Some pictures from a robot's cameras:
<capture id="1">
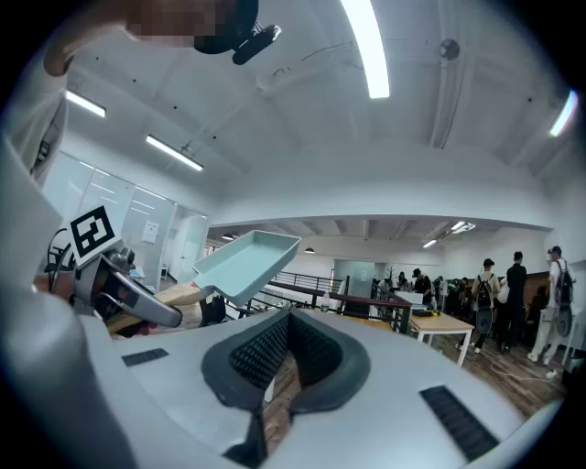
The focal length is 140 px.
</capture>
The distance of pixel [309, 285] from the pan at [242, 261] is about 7.17 m.
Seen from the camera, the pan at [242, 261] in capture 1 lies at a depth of 0.32 m.
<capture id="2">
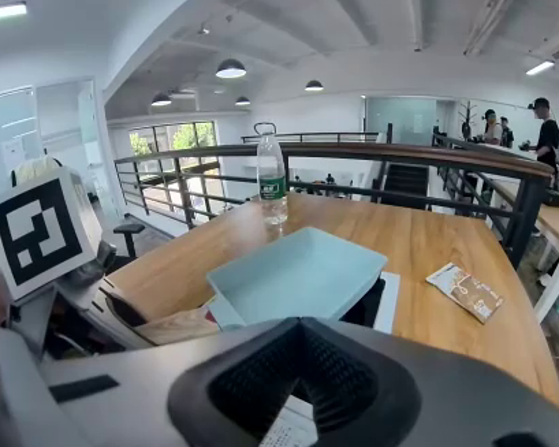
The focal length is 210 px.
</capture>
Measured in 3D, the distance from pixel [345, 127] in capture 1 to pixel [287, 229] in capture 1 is 5.13 m.
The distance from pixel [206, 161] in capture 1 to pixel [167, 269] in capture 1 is 4.01 m.
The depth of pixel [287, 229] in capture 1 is 6.76 m.
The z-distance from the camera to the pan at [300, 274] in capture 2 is 0.31 m.
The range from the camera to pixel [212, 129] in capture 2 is 6.18 m.
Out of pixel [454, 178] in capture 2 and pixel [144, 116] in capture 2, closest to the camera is pixel [454, 178] in capture 2.
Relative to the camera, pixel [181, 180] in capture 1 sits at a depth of 2.79 m.
